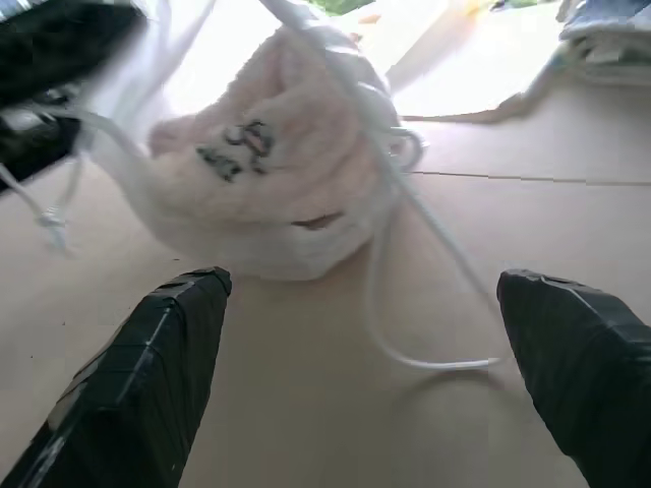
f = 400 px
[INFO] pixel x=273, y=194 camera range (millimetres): 188
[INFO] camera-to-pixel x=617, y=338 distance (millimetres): 63
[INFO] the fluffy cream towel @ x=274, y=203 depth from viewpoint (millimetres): 189
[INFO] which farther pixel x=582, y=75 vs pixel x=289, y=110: pixel x=582, y=75
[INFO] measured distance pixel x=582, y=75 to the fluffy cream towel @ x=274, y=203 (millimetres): 275
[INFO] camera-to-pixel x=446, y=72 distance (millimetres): 378
